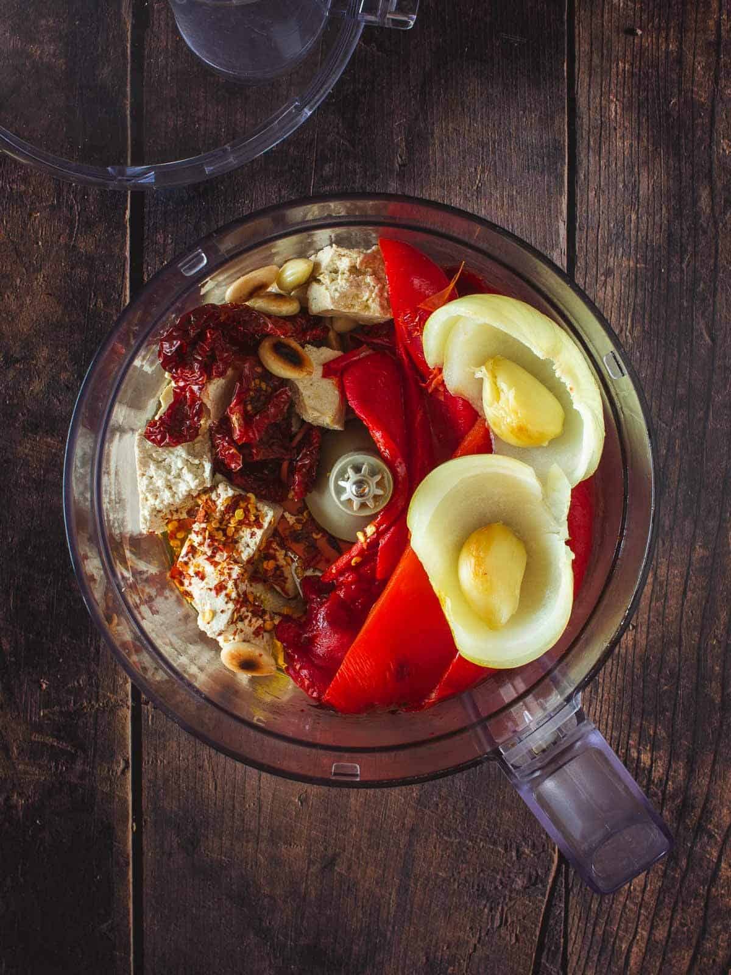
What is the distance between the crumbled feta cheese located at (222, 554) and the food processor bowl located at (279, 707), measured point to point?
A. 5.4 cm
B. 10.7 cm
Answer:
A. 5.4 cm
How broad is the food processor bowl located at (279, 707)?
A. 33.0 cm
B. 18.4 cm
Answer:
B. 18.4 cm
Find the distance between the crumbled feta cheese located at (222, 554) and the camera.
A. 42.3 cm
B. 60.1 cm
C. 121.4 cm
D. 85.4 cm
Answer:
A. 42.3 cm
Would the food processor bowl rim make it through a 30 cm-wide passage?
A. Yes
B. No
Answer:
A. Yes
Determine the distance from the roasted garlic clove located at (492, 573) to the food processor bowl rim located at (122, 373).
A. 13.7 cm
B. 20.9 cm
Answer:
A. 13.7 cm
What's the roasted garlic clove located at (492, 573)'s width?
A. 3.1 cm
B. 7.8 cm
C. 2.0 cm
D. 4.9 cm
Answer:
C. 2.0 cm
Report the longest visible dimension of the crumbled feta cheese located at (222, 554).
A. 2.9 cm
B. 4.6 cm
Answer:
B. 4.6 cm
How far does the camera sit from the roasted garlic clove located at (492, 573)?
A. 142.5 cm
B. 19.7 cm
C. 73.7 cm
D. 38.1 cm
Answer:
D. 38.1 cm
